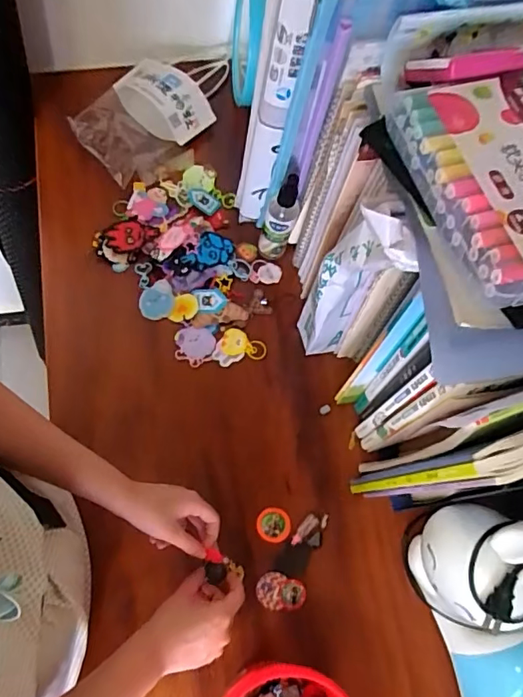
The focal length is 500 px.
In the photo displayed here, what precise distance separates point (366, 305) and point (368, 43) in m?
0.235

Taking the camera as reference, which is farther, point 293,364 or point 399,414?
point 293,364

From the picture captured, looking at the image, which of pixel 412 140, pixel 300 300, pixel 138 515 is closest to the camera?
pixel 412 140

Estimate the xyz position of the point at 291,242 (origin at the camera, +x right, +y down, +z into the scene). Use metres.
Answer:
(0.035, -0.137, 0.712)

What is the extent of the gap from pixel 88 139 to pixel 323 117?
1.145 feet

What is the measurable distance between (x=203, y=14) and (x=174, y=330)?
2.040ft

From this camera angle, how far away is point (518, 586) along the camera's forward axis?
0.445 m

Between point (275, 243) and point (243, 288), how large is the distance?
0.071 meters

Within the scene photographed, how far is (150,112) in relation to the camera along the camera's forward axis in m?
0.754

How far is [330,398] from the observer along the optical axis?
2.107 feet

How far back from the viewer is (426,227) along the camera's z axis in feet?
1.345

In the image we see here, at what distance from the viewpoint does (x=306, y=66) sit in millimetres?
492

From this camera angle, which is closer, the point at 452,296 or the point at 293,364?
the point at 452,296

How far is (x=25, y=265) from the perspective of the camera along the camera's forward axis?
3.225ft

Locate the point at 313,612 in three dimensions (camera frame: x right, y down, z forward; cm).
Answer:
(5.8, 30.7, 55.0)

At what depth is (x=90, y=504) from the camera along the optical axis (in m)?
0.543

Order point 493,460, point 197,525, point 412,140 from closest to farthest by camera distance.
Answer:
point 493,460
point 412,140
point 197,525

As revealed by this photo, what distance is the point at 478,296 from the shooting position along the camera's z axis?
0.365m

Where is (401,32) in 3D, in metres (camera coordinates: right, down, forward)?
(0.107, -0.249, 0.459)

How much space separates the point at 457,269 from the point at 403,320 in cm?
10.8

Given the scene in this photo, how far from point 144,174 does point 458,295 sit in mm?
529

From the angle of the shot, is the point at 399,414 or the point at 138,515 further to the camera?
the point at 399,414

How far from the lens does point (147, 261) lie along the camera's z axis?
690mm
